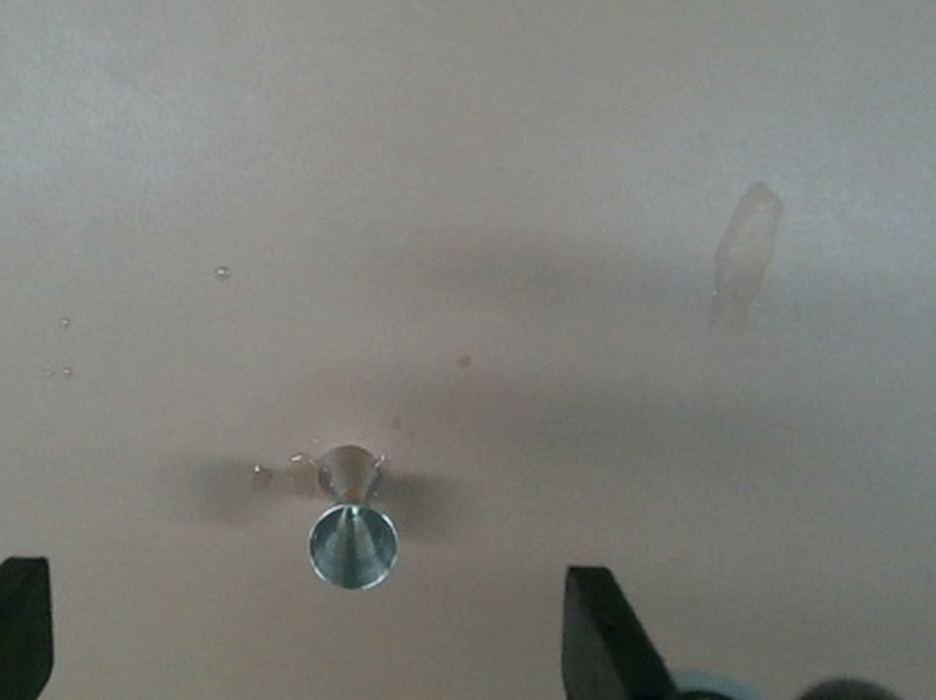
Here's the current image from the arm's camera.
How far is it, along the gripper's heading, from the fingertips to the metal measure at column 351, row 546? 0.30m
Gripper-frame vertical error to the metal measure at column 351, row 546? down: 0.11m
